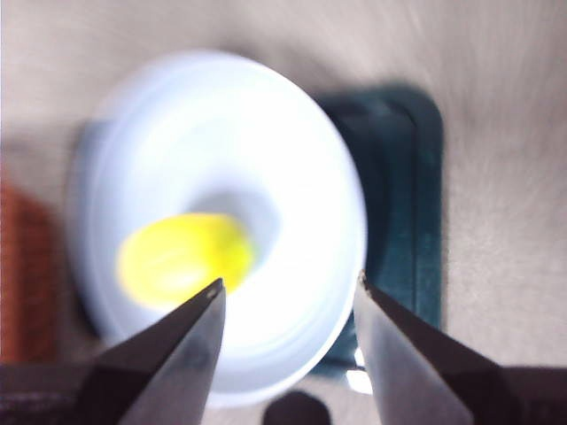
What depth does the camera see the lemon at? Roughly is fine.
About 8 inches from the camera.
